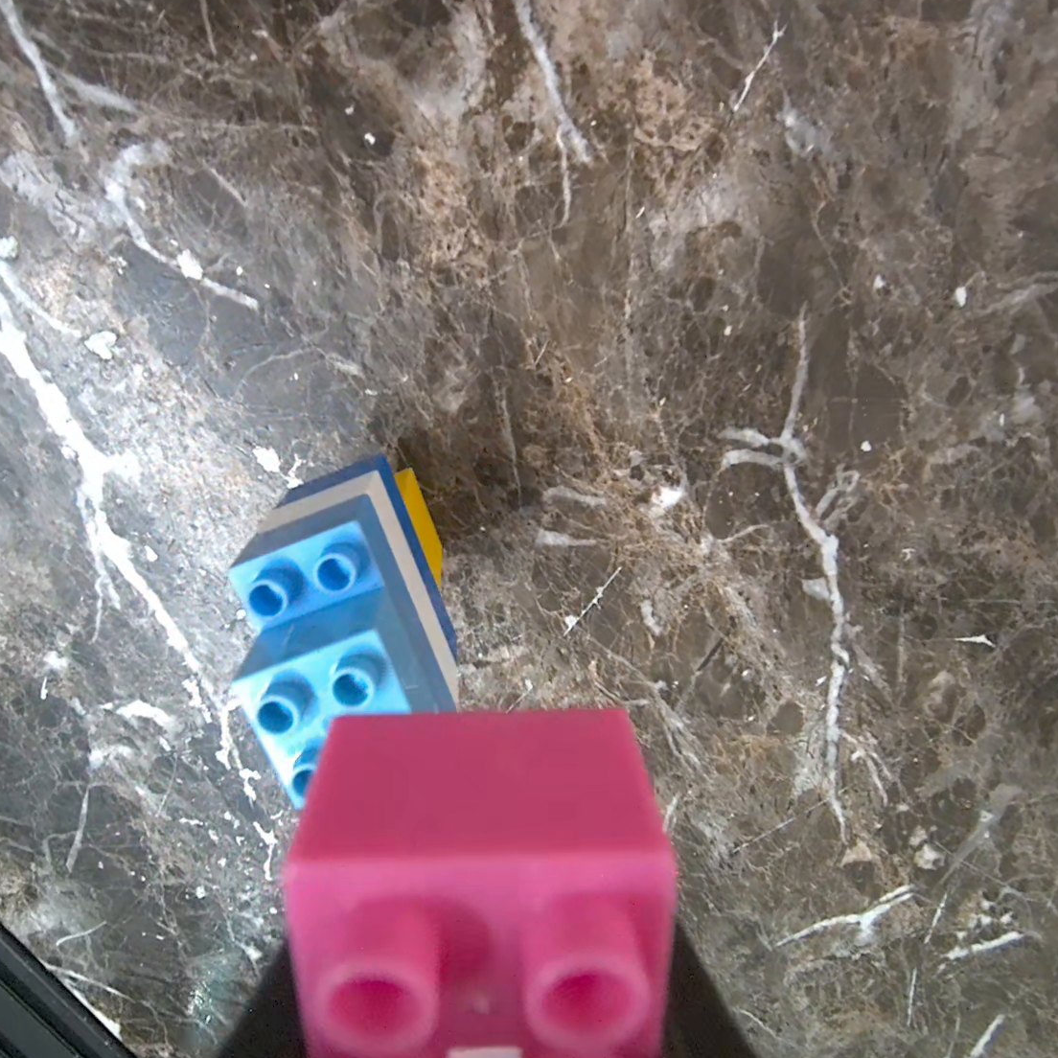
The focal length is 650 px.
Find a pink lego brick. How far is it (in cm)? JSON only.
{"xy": [477, 873], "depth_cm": 5.8}
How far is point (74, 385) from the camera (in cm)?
22.1
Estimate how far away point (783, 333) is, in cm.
22.8
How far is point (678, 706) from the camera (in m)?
0.275
